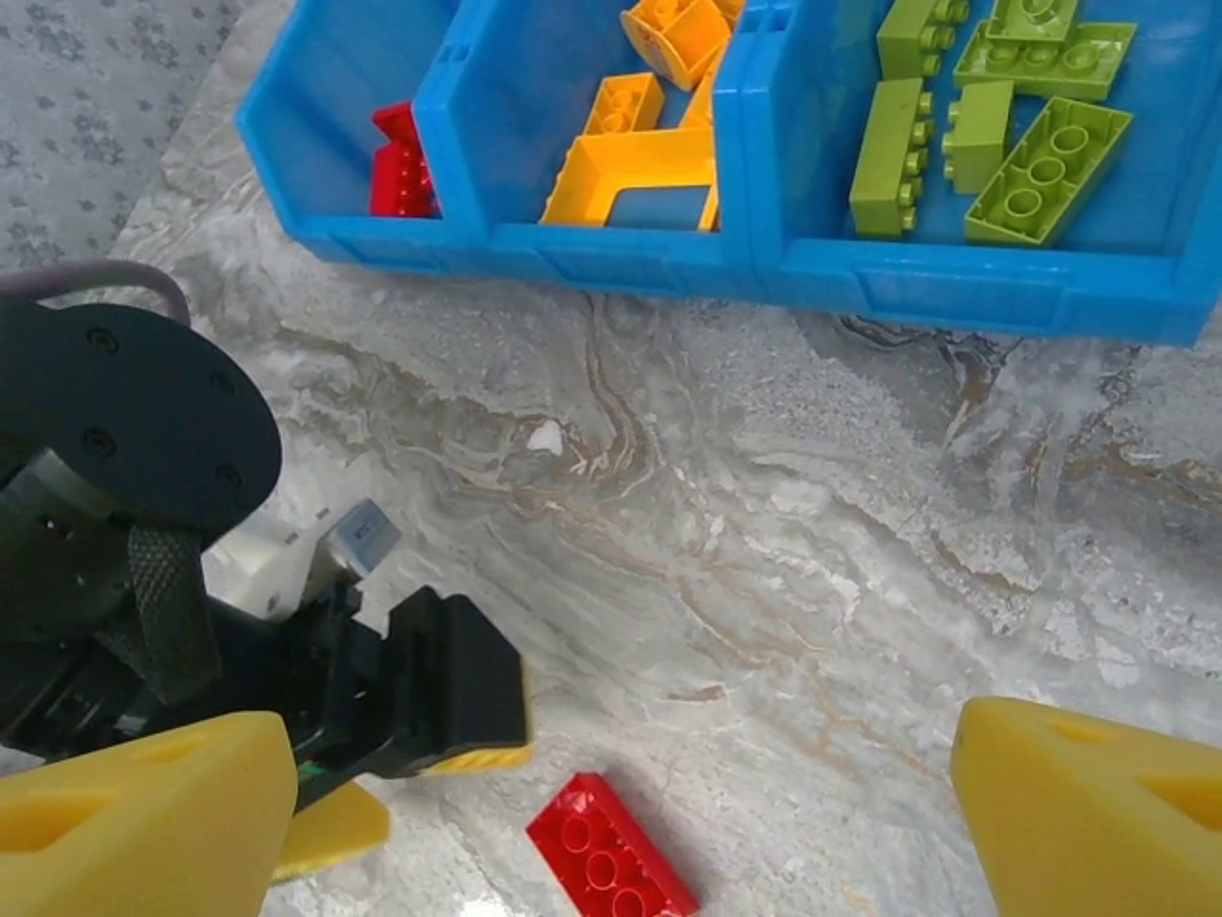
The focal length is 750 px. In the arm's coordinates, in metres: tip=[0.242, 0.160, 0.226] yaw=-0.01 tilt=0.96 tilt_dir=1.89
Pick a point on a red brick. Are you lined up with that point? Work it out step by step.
Red brick: at (606, 854)
Where the gripper would land if lowered vertically: (866, 786)
Offset right in the picture ≈ -0.093 m
Offset up in the picture ≈ -0.021 m
Picture right, in the arm's axes = (cos(yaw), sin(yaw)) = (cos(-0.01), sin(-0.01)) = (1.000, -0.010)
Picture up, in the arm's axes = (-sin(yaw), cos(yaw)) = (0.010, 1.000)
Move = offset right · picture right + offset up · picture up = -0.093 · (1.000, -0.010) + (-0.021) · (0.010, 1.000) = (-0.093, -0.020) m
Target = tip + move = (0.242, 0.160) + (-0.093, -0.020) = (0.149, 0.140) m
Distance to move = √((-0.093)² + (-0.020)²) = 0.095 m
Lined up (within 0.02 m)? 0.095 ≥ 0.02, so no
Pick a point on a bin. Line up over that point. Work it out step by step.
Bin: at (571, 253)
Where the gripper would land if lowered vertically: (866, 786)
Offset right in the picture ≈ -0.090 m
Offset up in the picture ≈ 0.233 m
Picture right, in the arm's axes = (cos(yaw), sin(yaw)) = (cos(-0.01), sin(-0.01)) = (1.000, -0.010)
Picture up, in the arm's axes = (-sin(yaw), cos(yaw)) = (0.010, 1.000)
Move = offset right · picture right + offset up · picture up = -0.090 · (1.000, -0.010) + 0.233 · (0.010, 1.000) = (-0.088, 0.234) m
Target = tip + move = (0.242, 0.160) + (-0.088, 0.234) = (0.154, 0.394) m
Distance to move = √((-0.088)² + 0.234²) = 0.250 m
Lined up before moving (within 0.02 m)? 0.250 ≥ 0.02, so no
